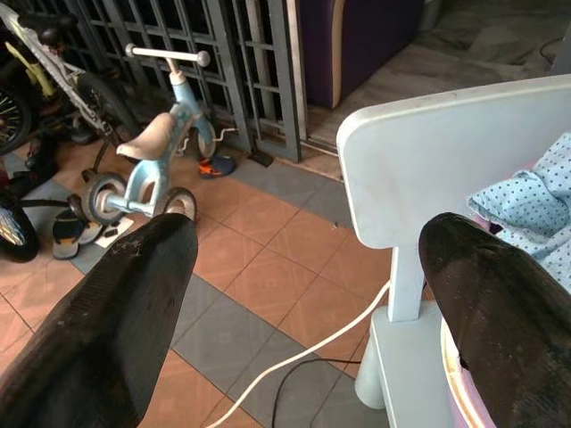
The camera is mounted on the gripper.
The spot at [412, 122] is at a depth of 351 millimeters.
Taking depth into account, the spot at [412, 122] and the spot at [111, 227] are 1087 millimeters apart.
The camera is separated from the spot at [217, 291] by 992 millimeters.
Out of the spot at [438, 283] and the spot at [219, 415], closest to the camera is the spot at [438, 283].
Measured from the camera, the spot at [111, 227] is 1175 millimeters away.
